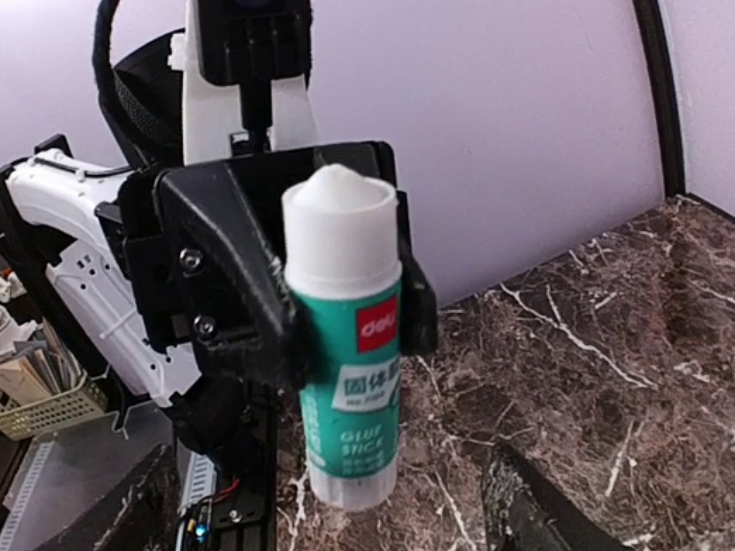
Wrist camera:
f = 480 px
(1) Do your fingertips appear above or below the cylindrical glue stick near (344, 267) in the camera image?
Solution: below
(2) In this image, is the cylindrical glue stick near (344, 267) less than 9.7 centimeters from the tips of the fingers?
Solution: yes
